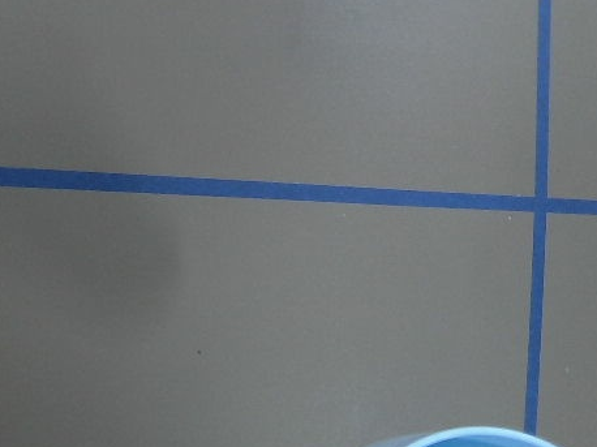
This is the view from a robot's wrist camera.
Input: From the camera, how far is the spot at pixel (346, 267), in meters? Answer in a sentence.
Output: Relative to the camera, the spot at pixel (346, 267) sits at a depth of 0.369 meters.
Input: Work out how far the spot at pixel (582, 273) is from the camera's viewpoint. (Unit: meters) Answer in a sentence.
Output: The estimated depth of the spot at pixel (582, 273) from the camera is 0.422 meters.
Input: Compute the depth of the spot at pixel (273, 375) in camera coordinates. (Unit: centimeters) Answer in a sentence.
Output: The range from the camera to the spot at pixel (273, 375) is 35.5 centimeters.
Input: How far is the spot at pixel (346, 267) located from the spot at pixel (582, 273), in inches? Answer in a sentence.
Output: In the real scene, the spot at pixel (346, 267) and the spot at pixel (582, 273) are separated by 6.9 inches, point to point.
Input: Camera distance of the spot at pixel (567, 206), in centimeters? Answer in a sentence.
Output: Along the camera's viewing axis, the spot at pixel (567, 206) is 41.8 centimeters out.
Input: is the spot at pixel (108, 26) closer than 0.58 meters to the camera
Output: Yep.
